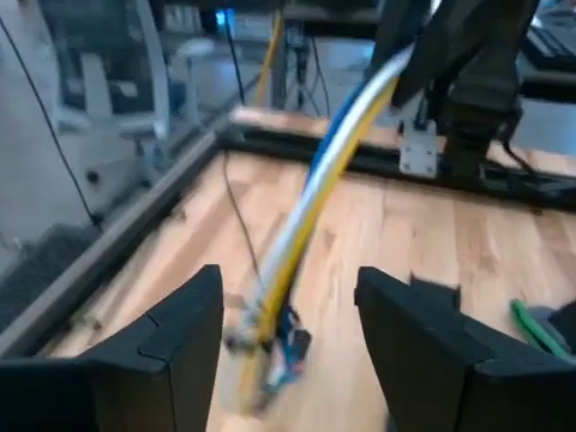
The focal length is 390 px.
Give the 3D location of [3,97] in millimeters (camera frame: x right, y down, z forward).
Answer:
(-2275, -946, 2928)

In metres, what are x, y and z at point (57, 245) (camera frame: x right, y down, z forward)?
(-0.512, 0.065, 0.822)

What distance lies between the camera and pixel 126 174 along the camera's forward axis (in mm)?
2064

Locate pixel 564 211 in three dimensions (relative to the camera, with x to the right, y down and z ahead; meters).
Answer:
(0.369, -0.005, 0.543)

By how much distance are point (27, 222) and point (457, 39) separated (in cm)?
205.7

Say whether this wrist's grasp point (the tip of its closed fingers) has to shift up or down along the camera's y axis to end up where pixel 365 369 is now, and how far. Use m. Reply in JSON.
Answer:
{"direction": "down", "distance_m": 0.114}

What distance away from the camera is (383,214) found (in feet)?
1.716

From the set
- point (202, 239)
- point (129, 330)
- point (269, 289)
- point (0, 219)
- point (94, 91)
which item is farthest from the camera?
point (0, 219)

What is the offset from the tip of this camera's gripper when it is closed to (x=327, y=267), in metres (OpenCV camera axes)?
(0.041, 0.037, 0.332)

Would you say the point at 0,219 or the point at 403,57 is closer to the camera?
the point at 403,57

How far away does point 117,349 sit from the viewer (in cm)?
5.9

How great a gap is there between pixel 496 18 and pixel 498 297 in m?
0.312

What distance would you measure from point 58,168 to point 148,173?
64.2 centimetres

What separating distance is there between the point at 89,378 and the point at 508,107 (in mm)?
541

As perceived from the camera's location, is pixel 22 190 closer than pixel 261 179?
No

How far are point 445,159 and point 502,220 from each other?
0.110 m

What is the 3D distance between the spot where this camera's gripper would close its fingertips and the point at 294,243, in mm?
45

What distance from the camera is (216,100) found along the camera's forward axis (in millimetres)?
2958

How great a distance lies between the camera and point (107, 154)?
2245 mm

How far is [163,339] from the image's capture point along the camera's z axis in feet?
0.209

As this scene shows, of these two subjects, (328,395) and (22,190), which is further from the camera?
(22,190)

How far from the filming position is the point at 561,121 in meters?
2.666

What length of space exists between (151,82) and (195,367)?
1.591m

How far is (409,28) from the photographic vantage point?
17.8 centimetres

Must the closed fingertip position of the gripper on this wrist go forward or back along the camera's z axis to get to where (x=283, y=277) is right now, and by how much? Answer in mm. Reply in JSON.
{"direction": "forward", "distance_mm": 49}

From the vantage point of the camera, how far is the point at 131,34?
140.8 centimetres

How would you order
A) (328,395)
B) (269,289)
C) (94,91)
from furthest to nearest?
1. (94,91)
2. (328,395)
3. (269,289)
